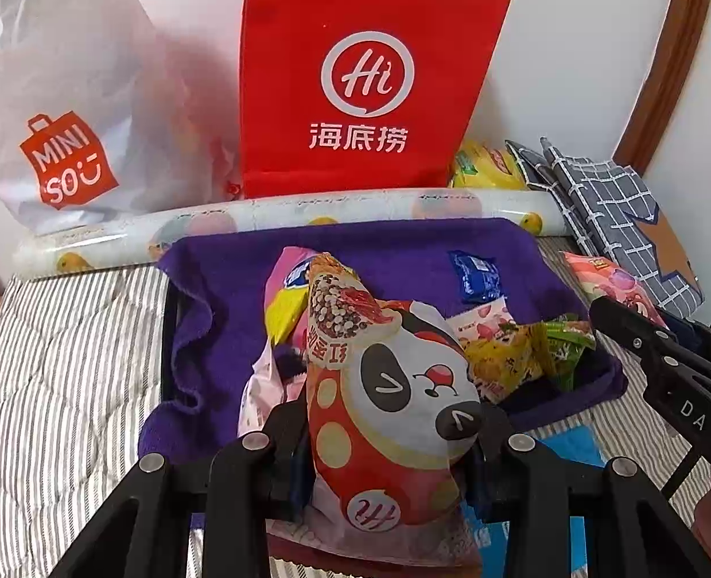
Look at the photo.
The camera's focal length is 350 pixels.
- In this picture, how far from the camera is the spot at x=274, y=515?
- 6.8 centimeters
- In this picture, how far from the camera is the spot at x=118, y=266?
- 28.0 centimeters
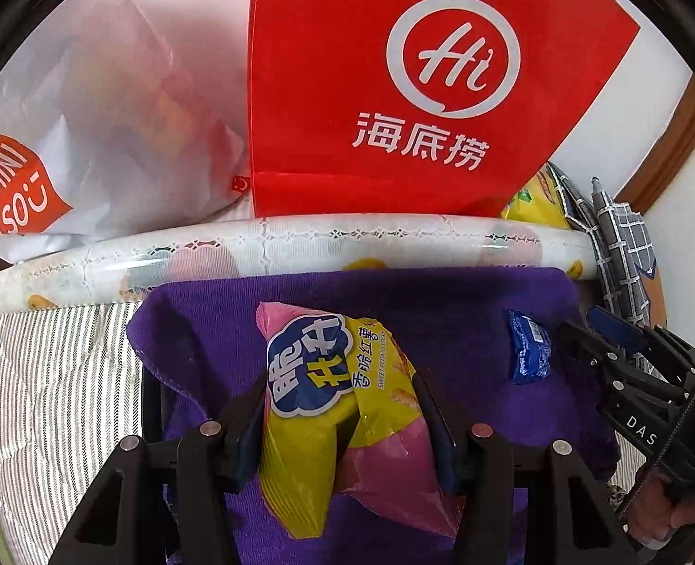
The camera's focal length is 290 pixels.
- In this picture, how far from the camera is the spot at x=130, y=414?
- 12.9 centimeters
- In this picture, how far from the camera is the spot at x=359, y=390?
- 8.6 centimeters
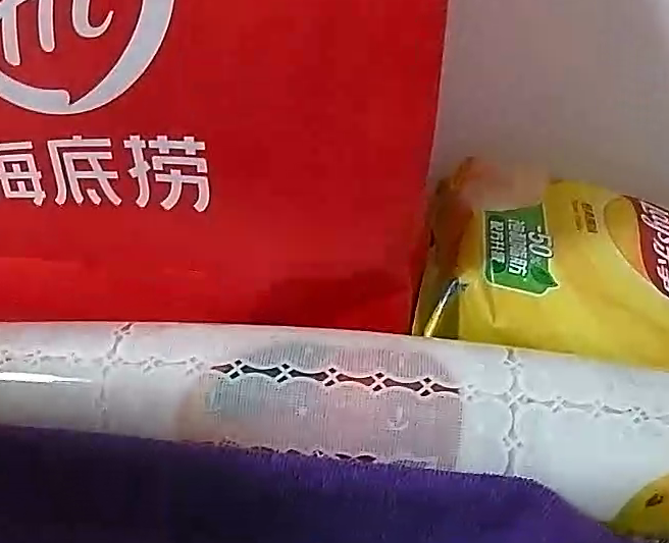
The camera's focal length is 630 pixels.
- In this picture, how far from the camera is the spot at x=208, y=526?
- 17.2 centimeters
- In this picture, how far from the camera is the spot at x=345, y=212?
- 19.3 centimeters
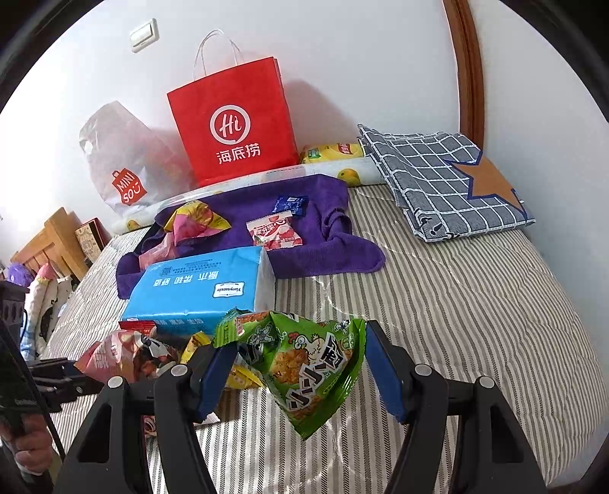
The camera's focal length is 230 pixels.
- In this picture, how far from the camera is the spot at x=426, y=314?
- 20.4 centimeters
- In this picture, how far from the camera is the spot at x=435, y=334?
- 18.5 centimeters
